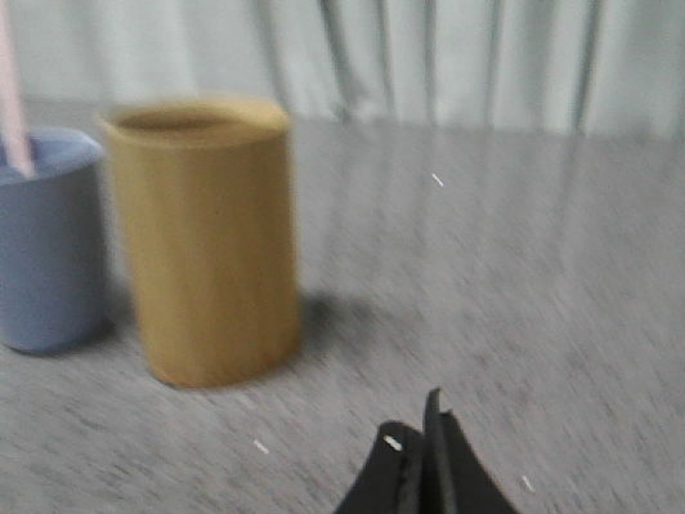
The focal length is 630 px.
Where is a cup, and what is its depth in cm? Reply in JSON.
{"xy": [45, 237], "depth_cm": 30.7}
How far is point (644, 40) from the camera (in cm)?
69.2
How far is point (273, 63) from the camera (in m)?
0.798
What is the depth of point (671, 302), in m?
0.395
